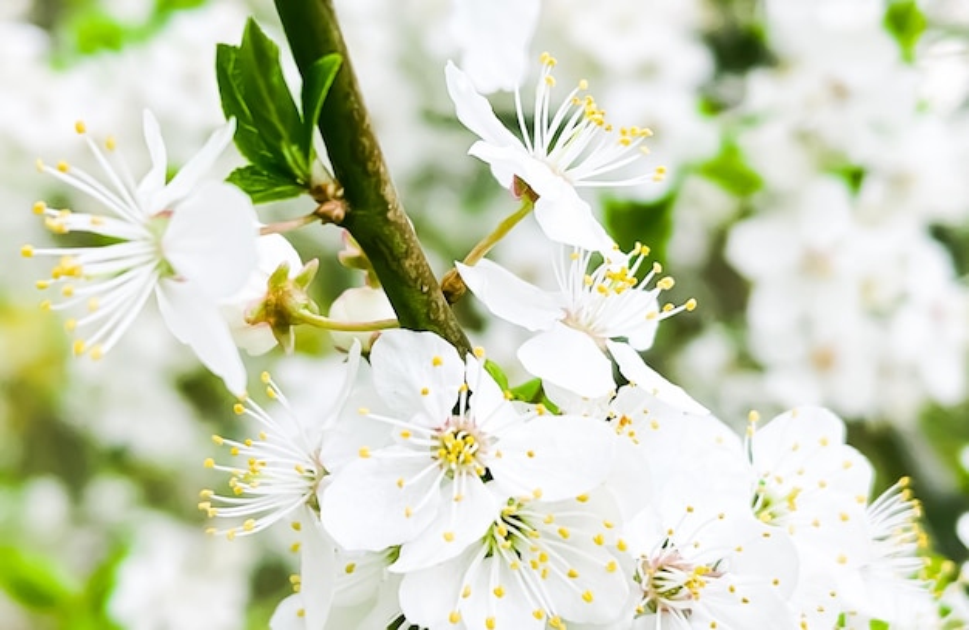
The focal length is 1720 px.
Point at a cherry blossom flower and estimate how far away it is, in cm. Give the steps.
Location: (449, 454)
Edge pixels: (322, 494), (601, 423)
Span in pixels = √((601 − 322)² + (494 − 423)²) = 288 px
True span ≈ 2.3 cm
Depth = focal length × true span / span in pixels = 1720 × 2.3 / 288 = 13.7 cm
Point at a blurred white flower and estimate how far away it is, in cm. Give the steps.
Location: (155, 251)
Edge pixels: (78, 124), (242, 390)
Span in pixels = √((242 − 78)² + (390 − 124)²) = 312 px
True span ≈ 2.4 cm
Depth = focal length × true span / span in pixels = 1720 × 2.4 / 312 = 13.2 cm
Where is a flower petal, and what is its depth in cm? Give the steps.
Location: (554, 457)
Edge pixels: (489, 469), (615, 445)
Span in pixels = √((615 − 489)² + (469 − 445)²) = 128 px
True span ≈ 1.0 cm
Depth = focal length × true span / span in pixels = 1720 × 1.0 / 128 = 13.4 cm
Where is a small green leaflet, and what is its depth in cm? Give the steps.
Location: (271, 115)
Edge pixels: (253, 20), (284, 198)
Span in pixels = √((284 − 253)² + (198 − 20)²) = 181 px
True span ≈ 1.4 cm
Depth = focal length × true span / span in pixels = 1720 × 1.4 / 181 = 13.3 cm
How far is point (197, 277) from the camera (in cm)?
12.4
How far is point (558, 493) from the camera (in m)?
0.14
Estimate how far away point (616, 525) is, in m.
0.14
